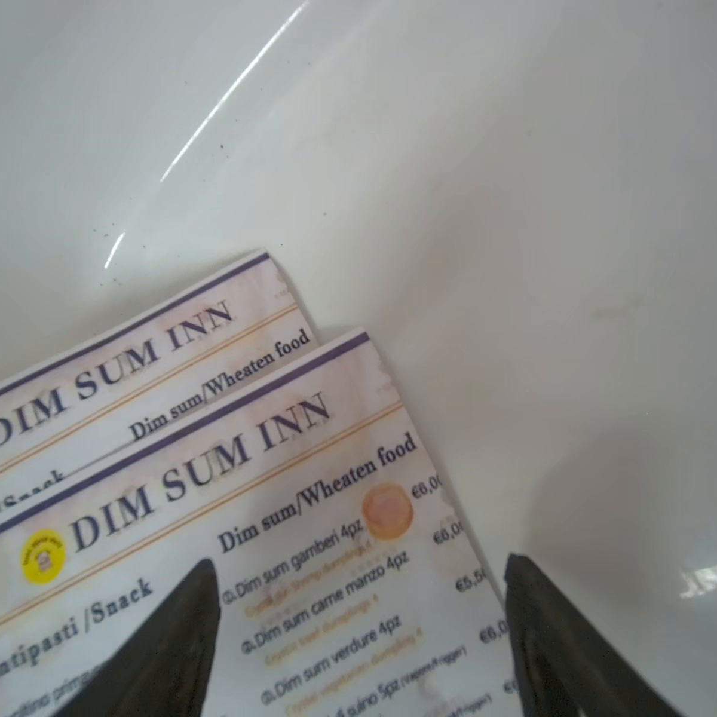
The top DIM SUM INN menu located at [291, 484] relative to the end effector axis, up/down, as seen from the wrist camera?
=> 0.4 cm up relative to the gripper axis.
